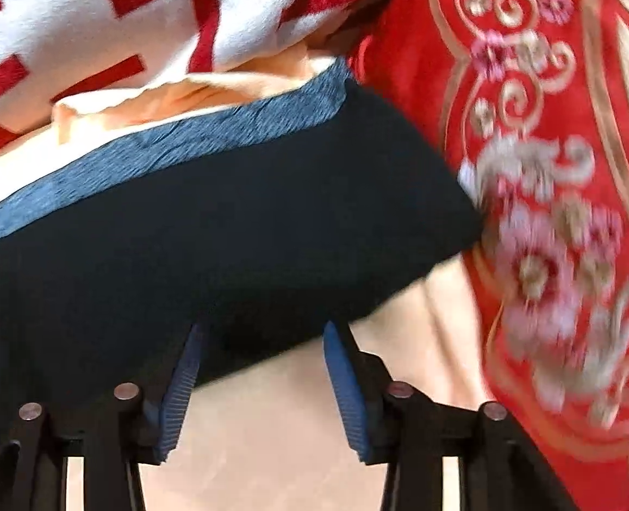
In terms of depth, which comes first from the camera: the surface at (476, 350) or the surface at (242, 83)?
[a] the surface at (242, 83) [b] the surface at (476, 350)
[b] the surface at (476, 350)

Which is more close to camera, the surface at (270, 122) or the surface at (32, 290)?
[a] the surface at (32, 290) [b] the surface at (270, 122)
[a] the surface at (32, 290)

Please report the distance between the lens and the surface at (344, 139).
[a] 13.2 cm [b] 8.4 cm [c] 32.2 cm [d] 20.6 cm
[d] 20.6 cm

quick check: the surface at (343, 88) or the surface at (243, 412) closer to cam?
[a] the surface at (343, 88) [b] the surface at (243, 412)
[b] the surface at (243, 412)

